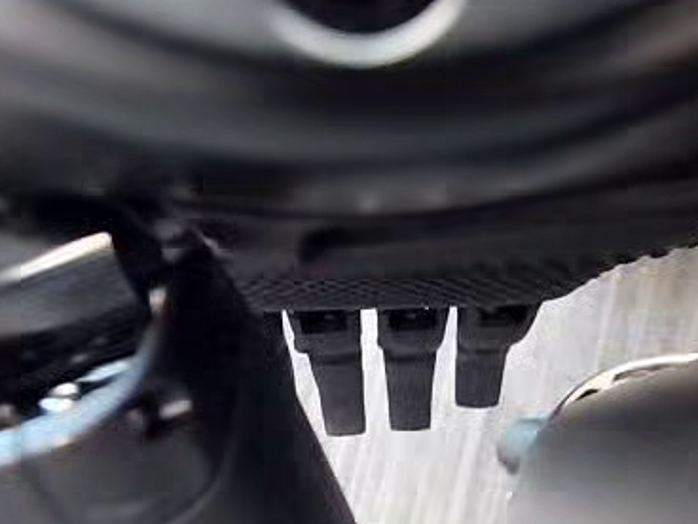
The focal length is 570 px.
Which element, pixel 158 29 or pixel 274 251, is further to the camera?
pixel 274 251

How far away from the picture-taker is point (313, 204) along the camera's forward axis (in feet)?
0.202

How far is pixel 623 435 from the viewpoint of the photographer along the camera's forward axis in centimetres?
11.7

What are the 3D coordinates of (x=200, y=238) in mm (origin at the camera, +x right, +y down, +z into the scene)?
(-16, -2, 64)

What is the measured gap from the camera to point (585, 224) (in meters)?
0.071

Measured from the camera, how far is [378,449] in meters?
0.726

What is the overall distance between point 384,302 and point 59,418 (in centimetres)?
5.0

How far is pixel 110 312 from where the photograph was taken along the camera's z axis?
0.054 meters

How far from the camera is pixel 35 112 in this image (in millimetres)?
49

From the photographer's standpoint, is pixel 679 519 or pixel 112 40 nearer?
pixel 112 40

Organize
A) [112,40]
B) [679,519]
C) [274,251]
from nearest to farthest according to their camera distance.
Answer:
[112,40] → [274,251] → [679,519]

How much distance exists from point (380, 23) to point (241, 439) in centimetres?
4.1

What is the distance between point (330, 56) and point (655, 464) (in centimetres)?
9.7

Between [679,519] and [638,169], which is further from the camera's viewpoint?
[679,519]

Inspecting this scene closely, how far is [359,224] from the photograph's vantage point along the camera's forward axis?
6.7 centimetres

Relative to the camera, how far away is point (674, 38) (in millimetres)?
52

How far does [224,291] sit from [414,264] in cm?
2.6

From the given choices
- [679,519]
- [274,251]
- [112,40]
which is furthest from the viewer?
[679,519]

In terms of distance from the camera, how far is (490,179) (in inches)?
2.43

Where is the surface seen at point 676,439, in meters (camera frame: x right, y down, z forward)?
(0.063, 0.034, 0.104)

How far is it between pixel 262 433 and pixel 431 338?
7.1cm

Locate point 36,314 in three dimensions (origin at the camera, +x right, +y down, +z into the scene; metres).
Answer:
(-0.027, 0.005, 0.052)

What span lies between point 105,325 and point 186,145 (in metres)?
0.018
